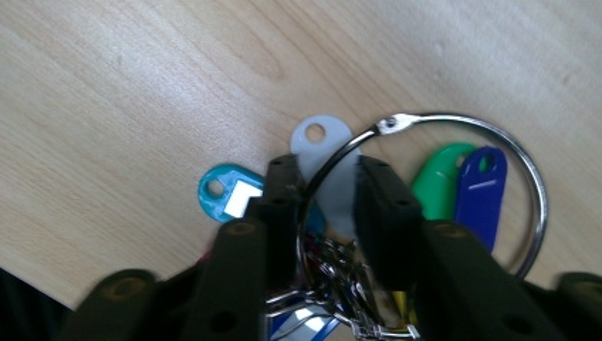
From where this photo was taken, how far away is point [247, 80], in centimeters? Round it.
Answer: 10 centimeters
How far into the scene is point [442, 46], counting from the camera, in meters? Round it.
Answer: 0.10 meters
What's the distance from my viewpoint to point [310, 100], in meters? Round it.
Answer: 0.10 meters
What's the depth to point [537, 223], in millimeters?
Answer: 111 millimeters
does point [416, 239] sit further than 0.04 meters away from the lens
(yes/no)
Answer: Yes
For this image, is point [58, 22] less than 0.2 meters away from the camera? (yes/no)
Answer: Yes
